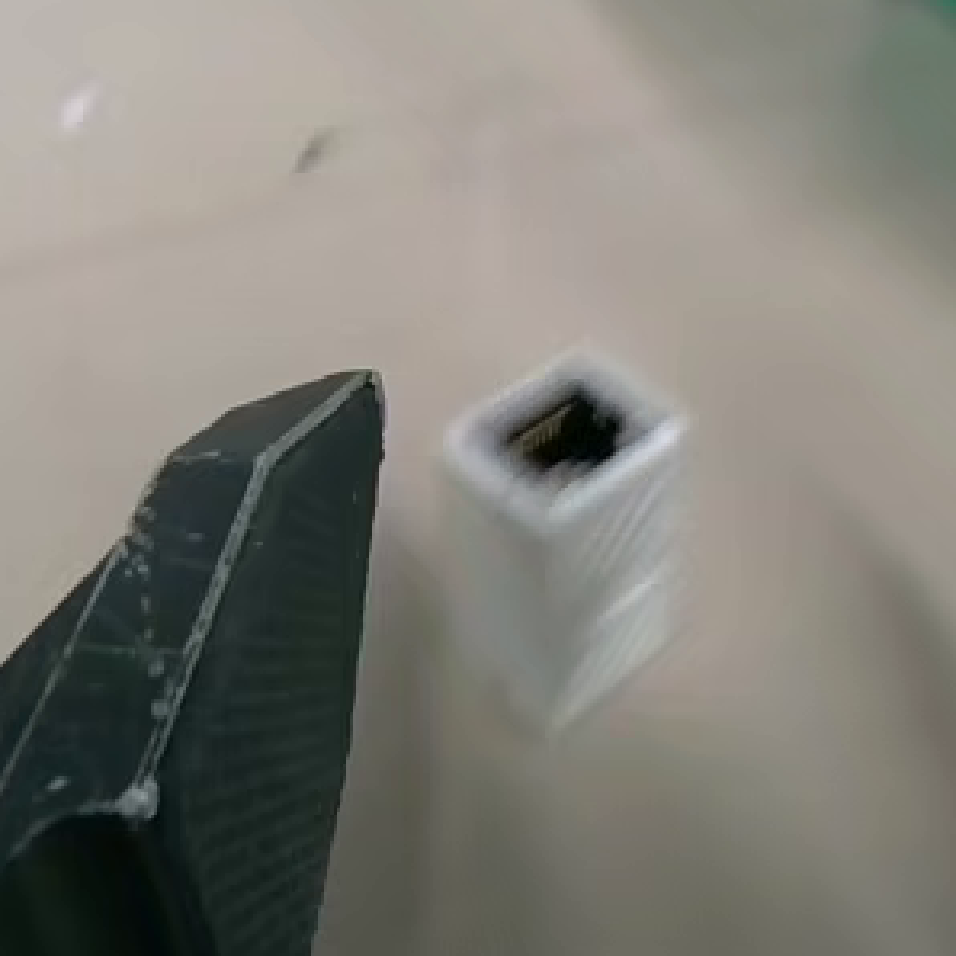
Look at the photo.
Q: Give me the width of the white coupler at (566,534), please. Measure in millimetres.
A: 22 millimetres.
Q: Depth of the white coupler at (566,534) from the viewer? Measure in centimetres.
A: 11.1 centimetres.
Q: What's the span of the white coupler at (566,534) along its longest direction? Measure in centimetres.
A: 3.9 centimetres.
